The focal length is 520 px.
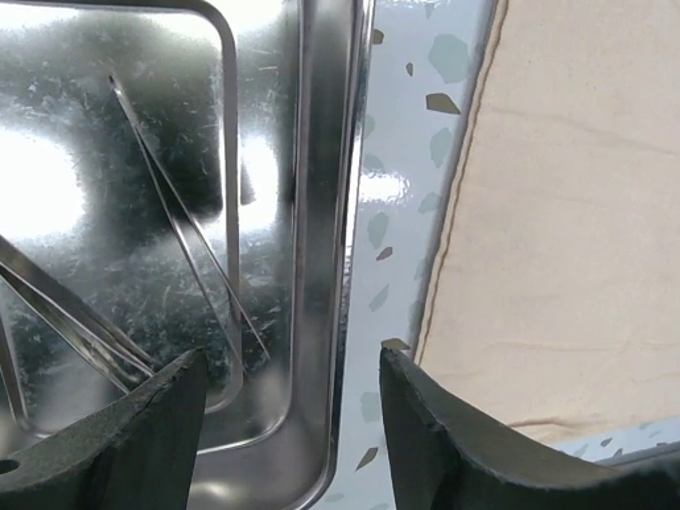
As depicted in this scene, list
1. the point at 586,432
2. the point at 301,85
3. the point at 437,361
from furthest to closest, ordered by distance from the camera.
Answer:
the point at 586,432, the point at 437,361, the point at 301,85

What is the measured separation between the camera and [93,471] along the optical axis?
68mm

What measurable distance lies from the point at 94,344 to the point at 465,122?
0.593ft

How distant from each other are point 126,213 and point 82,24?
0.06 meters

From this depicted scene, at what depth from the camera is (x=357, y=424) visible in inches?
10.95

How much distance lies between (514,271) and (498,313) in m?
0.03

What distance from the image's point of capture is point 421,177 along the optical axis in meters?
0.23

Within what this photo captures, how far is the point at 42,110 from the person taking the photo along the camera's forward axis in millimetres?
165

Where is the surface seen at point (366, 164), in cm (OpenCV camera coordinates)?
(1.1, -3.8, 21.7)

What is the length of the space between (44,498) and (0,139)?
0.15 m

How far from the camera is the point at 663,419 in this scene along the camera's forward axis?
1.291ft

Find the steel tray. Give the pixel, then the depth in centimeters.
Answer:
(334,213), 18.0 centimeters

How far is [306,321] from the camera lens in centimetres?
23.0

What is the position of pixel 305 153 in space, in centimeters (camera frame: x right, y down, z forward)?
(-1.4, -4.0, 20.5)

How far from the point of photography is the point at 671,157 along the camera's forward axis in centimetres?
27.4

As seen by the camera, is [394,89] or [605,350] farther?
[605,350]

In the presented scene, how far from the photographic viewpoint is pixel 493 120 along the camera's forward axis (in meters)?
0.22

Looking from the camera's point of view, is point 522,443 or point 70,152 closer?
point 522,443
